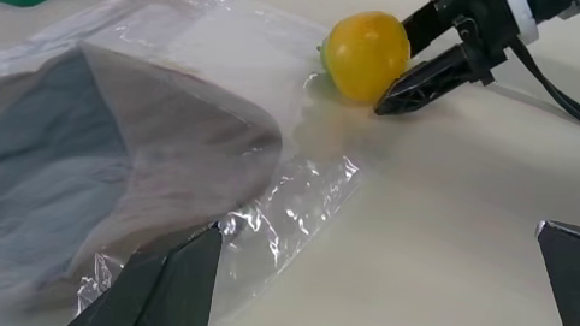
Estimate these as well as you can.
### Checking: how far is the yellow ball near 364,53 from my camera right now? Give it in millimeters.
The yellow ball near 364,53 lies at roughly 321 mm from the camera.

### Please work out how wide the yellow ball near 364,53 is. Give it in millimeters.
The estimated width of the yellow ball near 364,53 is 62 mm.

